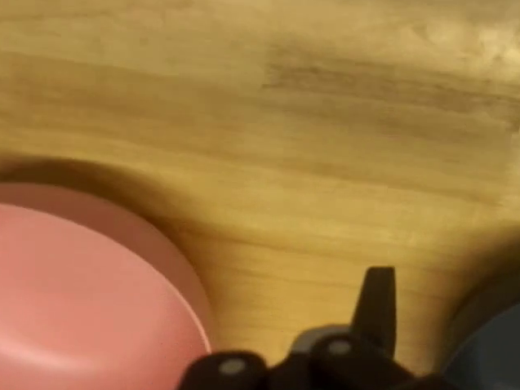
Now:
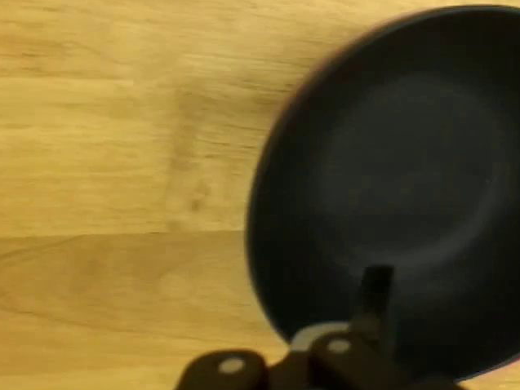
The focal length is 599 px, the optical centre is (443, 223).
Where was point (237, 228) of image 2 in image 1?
out of view
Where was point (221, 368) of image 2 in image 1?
on the gripper
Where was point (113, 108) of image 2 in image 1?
out of view
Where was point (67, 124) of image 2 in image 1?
out of view
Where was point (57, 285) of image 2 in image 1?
out of view
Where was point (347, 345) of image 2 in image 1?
on the gripper
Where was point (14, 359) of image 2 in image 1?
out of view
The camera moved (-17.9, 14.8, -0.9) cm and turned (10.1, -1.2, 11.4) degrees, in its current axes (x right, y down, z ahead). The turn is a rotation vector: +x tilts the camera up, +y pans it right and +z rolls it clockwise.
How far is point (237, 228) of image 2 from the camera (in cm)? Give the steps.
In image 1: out of view, so can't triangulate
Depth by eye ≈ 31.3 cm
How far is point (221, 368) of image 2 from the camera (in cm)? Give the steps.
In image 1: it moves with the camera, so can't triangulate
Depth by eye ≈ 10.5 cm
